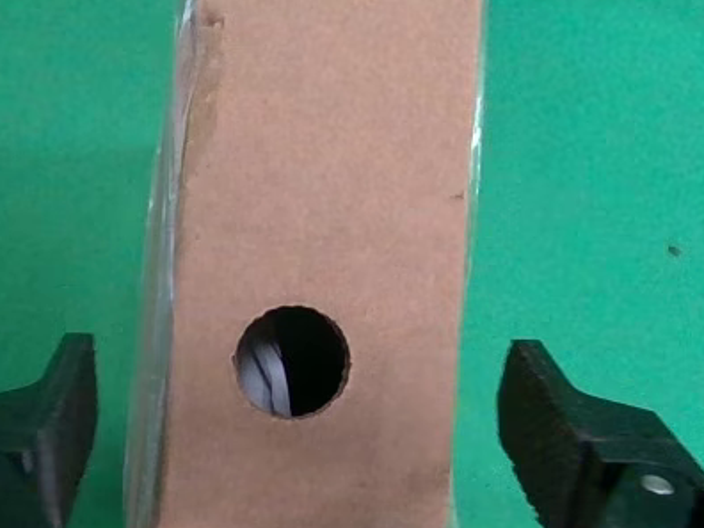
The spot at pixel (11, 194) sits 14 inches from the camera.
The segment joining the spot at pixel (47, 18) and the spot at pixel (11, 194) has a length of 3 inches.
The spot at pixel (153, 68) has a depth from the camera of 15 inches.
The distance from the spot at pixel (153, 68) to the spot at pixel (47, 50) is 2 inches.
